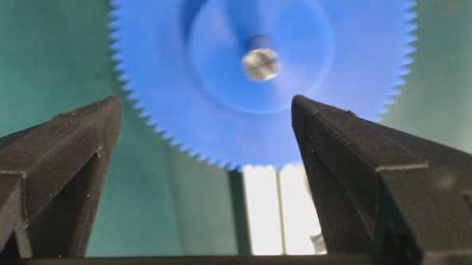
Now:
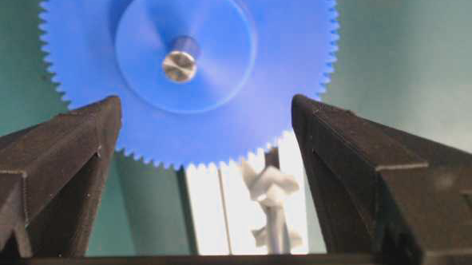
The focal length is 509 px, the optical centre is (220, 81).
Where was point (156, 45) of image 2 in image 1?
[233, 44]
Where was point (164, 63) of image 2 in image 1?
[244, 62]
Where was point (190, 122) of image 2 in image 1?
[258, 122]
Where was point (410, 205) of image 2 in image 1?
on the gripper
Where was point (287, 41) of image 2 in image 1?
[361, 41]
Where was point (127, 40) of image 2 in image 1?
[202, 39]
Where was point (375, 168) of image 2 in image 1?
on the gripper
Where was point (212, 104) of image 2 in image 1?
[284, 105]
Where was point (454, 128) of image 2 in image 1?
out of view
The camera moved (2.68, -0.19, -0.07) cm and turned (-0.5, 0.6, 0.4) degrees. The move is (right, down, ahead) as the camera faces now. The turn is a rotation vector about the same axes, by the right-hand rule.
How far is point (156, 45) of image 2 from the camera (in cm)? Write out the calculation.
Match in image 1: (233, 44)
Lens distortion: small
Corrected for the turn = (233, 44) rotated by (0.5, -0.6, -0.4) degrees = (227, 39)
Parallax in x = 227 − 156 = 71 px
Pixels from centre = 227 − 220 = 7 px
Depth = (focal length × move right − pixels from centre × move ahead) / parallax = (509 × 2.68 − 7 × (-0.07)) / 71 = (1364.12 − (-0.49)) / 71 = 1364.61 / 71 = 19.2 cm
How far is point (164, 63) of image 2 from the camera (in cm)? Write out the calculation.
Match in image 1: (244, 62)
Lens distortion: small
Corrected for the turn = (244, 62) rotated by (0.5, -0.6, -0.4) degrees = (239, 57)
Parallax in x = 239 − 164 = 75 px
Pixels from centre = 239 − 220 = 19 px
Depth = (focal length × move right − pixels from centre × move ahead) / parallax = (509 × 2.68 − 19 × (-0.07)) / 75 = (1364.12 − (-1.33)) / 75 = 1365.45 / 75 = 18.2 cm
